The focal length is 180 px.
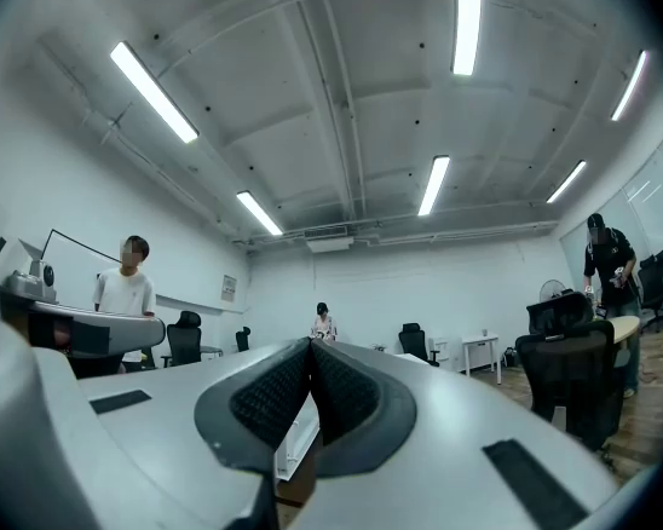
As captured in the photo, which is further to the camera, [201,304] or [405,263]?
[405,263]

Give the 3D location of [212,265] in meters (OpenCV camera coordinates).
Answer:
(-2.442, 0.039, 3.309)

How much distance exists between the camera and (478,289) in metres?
3.351

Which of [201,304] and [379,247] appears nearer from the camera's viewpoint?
[201,304]

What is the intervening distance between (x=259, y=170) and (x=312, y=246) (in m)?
1.907

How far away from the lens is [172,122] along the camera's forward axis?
1.083m

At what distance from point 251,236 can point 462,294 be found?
4646 millimetres

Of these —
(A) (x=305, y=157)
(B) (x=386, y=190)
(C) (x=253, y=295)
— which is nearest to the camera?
(A) (x=305, y=157)

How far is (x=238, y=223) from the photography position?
3.523 meters

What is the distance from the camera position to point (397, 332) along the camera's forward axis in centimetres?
350.8

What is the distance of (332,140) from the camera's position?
2129 millimetres

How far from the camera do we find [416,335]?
10.369 ft

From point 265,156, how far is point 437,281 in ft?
13.029

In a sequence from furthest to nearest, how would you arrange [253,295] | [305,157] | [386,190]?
[253,295]
[386,190]
[305,157]

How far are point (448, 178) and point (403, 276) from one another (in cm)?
219.8

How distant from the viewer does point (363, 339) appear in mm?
3593

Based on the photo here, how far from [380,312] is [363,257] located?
126.8cm

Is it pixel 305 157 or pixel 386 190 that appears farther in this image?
pixel 386 190

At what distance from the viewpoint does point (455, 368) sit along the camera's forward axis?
3.033 metres

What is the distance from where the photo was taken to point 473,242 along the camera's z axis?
365.5cm

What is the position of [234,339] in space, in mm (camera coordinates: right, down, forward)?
(-2220, 1764, 3758)

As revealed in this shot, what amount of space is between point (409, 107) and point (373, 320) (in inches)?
144.92

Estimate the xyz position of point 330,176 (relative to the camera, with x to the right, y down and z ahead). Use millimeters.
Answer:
(7, -1499, 2880)
